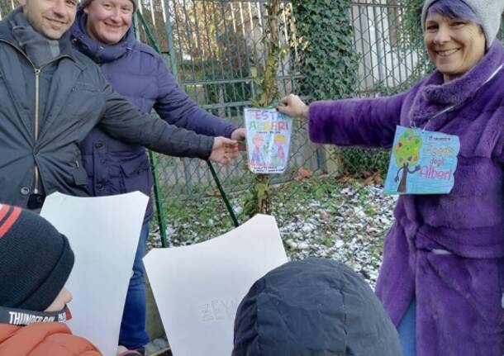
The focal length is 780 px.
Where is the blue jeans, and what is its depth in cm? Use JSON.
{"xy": [135, 301], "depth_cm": 268.6}
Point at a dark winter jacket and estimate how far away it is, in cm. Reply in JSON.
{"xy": [145, 95], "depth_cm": 269.8}
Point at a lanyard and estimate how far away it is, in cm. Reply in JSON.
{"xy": [456, 105], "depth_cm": 224.7}
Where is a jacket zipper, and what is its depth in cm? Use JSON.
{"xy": [36, 123], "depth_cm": 226.4}
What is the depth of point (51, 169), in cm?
228.3
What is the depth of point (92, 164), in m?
2.552
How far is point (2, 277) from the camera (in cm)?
172.3
